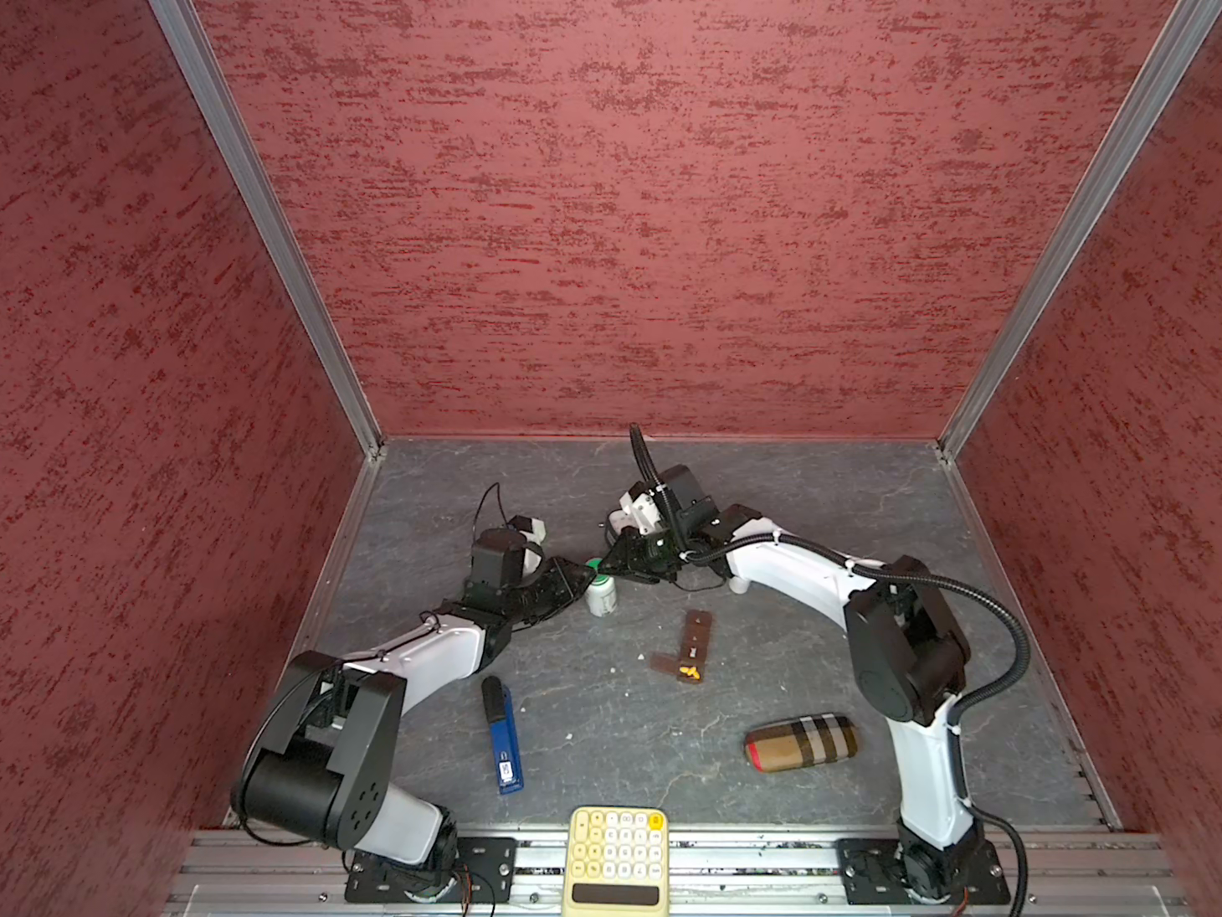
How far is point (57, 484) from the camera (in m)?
0.591
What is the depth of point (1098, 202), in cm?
86.8
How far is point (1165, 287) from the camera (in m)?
0.766
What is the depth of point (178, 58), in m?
0.738
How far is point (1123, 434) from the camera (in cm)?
83.7
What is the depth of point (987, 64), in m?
0.756
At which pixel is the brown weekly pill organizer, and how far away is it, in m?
(689, 666), 0.926 m
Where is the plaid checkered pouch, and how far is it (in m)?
(790, 744), 0.828 m
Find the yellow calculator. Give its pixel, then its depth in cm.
(617, 864), 74.3 cm
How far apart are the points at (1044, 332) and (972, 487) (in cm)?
33.3
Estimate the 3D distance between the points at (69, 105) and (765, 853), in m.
1.132
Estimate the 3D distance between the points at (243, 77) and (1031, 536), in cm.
135.6
